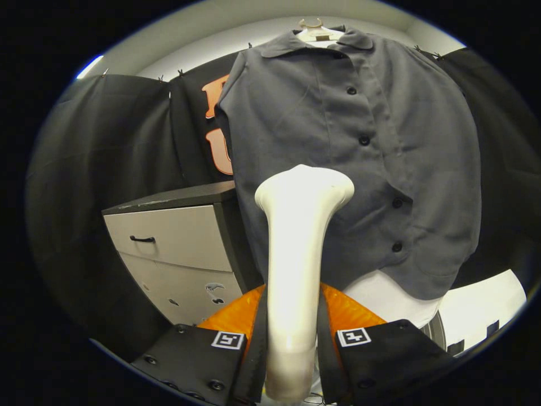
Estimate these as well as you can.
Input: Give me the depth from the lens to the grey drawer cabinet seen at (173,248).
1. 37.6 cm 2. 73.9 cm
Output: 1. 37.6 cm
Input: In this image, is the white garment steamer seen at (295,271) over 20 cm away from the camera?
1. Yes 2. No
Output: 2. No
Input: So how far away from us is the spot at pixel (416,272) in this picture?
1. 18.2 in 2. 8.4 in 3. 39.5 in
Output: 2. 8.4 in
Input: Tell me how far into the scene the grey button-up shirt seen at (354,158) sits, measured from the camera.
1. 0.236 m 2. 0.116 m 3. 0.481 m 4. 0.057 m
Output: 1. 0.236 m
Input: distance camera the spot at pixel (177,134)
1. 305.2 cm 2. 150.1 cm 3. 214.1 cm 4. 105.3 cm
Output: 4. 105.3 cm
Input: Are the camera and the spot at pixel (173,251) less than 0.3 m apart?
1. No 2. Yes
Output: 1. No
